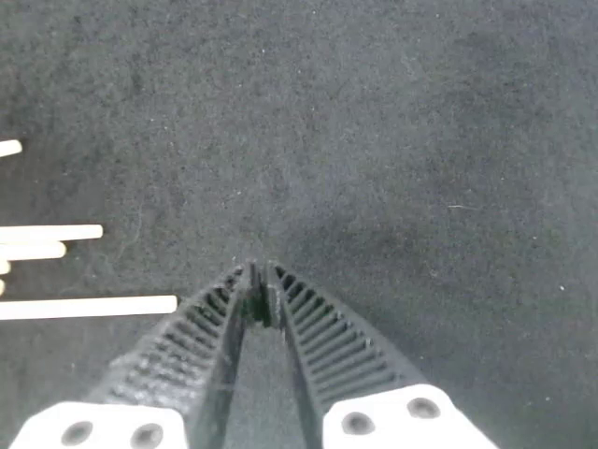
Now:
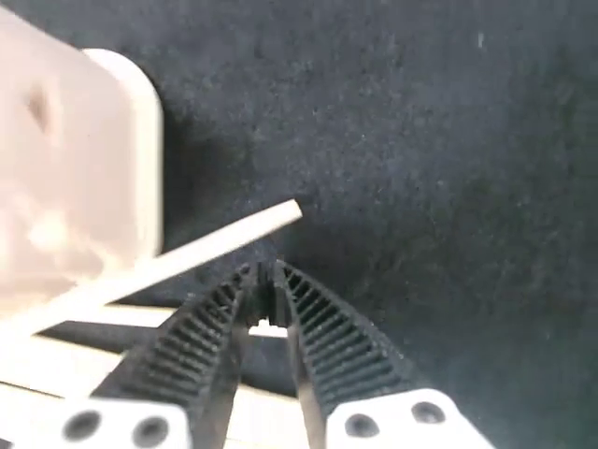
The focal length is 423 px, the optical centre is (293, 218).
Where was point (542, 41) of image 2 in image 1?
out of view
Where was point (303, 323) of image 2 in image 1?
on the gripper
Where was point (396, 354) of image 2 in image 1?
on the gripper
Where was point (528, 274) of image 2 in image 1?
[132, 85]
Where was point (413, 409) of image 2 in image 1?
on the gripper
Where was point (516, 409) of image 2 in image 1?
[150, 192]
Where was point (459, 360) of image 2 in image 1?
[97, 164]
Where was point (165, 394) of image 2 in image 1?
on the gripper
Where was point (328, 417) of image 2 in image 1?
on the gripper
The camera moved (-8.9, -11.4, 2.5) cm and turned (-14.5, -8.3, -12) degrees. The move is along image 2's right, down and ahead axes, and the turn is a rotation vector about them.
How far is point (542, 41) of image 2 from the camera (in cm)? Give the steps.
Same point in image 1: out of view, so can't triangulate
Depth by eye ≈ 11.3 cm
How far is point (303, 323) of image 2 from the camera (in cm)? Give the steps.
Same point in image 1: it moves with the camera, so can't triangulate
Depth by eye ≈ 10.5 cm
